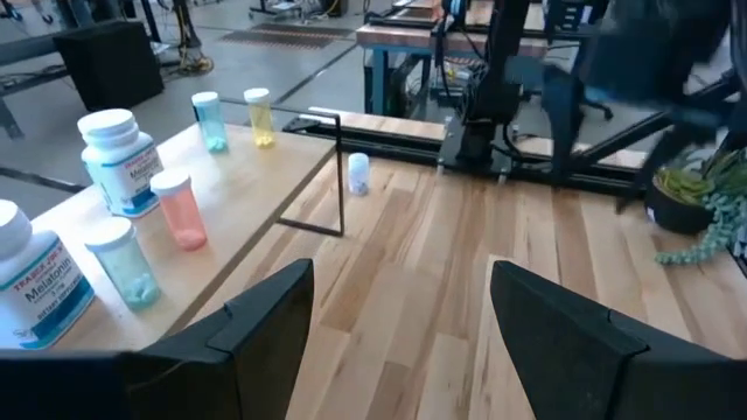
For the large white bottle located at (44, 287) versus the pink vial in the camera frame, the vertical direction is down.
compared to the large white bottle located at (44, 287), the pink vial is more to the right in this shot.
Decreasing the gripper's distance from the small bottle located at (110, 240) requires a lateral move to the left.
